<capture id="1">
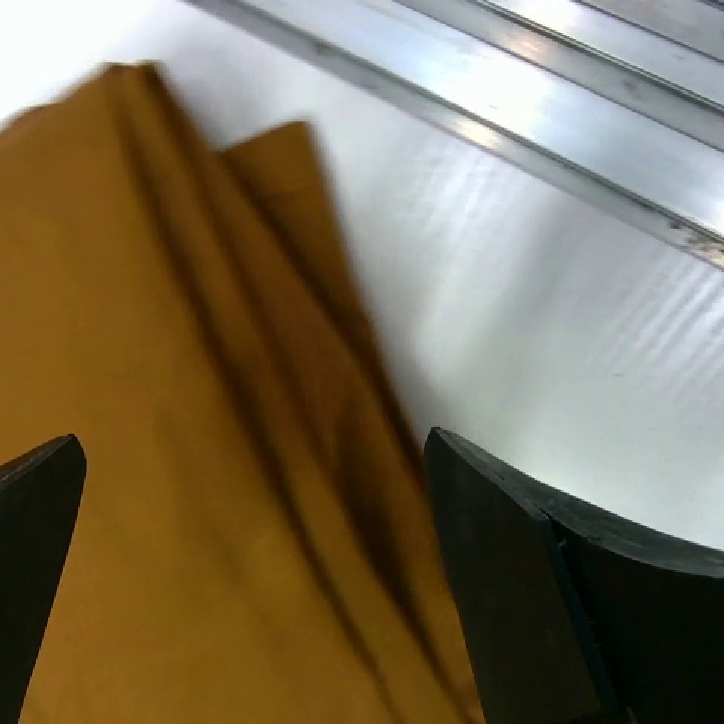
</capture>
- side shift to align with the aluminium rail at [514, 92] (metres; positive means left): -0.076
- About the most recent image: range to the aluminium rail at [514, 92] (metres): 0.174
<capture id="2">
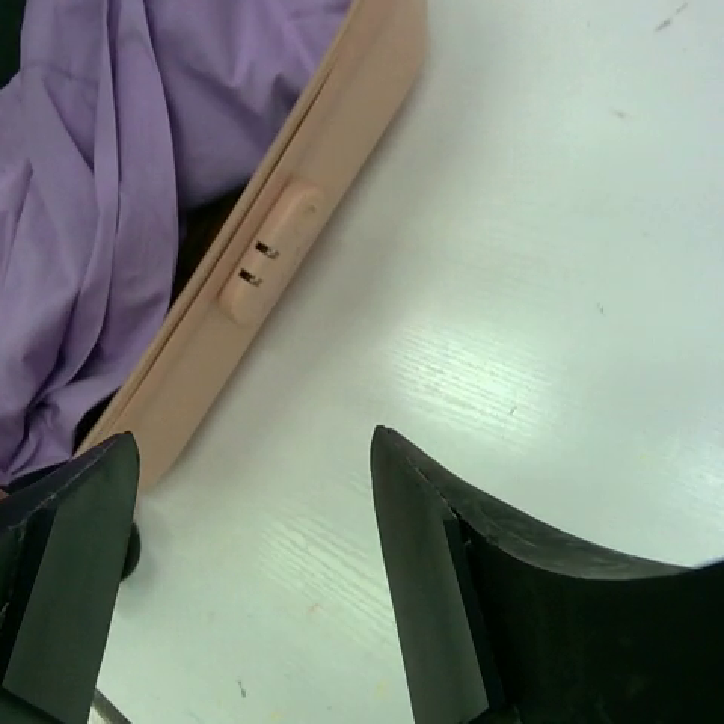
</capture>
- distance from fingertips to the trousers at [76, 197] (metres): 0.199
